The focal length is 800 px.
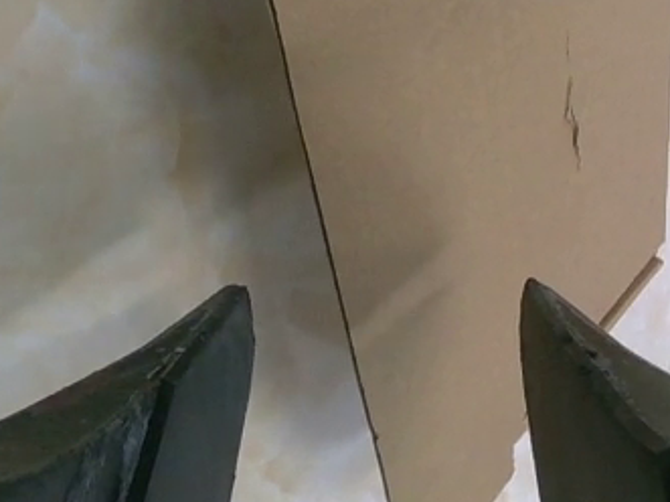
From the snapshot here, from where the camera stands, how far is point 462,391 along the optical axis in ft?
0.620

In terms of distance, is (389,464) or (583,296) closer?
(389,464)

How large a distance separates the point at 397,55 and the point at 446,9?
0.014 meters

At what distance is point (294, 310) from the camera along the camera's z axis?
21.7 centimetres

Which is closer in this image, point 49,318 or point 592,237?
point 49,318

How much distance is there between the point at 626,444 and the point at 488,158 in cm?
9.2

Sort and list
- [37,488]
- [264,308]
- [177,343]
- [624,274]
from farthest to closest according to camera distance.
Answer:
1. [624,274]
2. [264,308]
3. [177,343]
4. [37,488]

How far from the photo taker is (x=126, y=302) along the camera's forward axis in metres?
0.177

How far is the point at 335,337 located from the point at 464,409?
2.08 inches

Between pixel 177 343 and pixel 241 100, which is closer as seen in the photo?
pixel 177 343

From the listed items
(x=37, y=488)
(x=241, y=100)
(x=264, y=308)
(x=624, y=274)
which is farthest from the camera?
(x=624, y=274)

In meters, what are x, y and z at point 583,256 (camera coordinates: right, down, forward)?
(0.069, 0.001, 0.215)

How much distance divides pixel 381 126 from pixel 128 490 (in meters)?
0.077

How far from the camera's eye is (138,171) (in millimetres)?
168

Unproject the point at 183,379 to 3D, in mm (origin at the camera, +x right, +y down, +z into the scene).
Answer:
(-18, 16, 101)

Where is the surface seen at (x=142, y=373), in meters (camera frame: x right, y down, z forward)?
(-0.023, 0.015, 0.101)

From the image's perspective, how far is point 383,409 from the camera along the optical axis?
16.9cm

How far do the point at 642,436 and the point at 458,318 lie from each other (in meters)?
0.098

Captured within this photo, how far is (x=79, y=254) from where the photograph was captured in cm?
16.5

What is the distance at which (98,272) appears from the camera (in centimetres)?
16.9

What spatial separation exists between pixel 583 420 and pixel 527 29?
9.1 cm

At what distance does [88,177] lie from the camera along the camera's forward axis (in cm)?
16.1

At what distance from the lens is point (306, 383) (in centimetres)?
23.1
